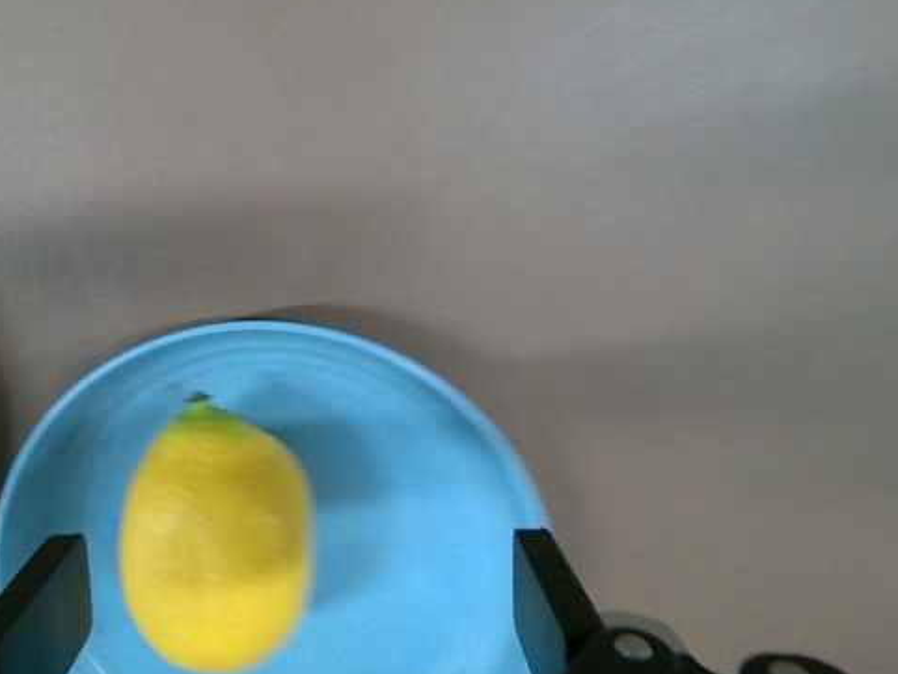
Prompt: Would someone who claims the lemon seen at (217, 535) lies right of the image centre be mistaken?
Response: yes

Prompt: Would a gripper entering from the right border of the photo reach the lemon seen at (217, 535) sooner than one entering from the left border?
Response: no

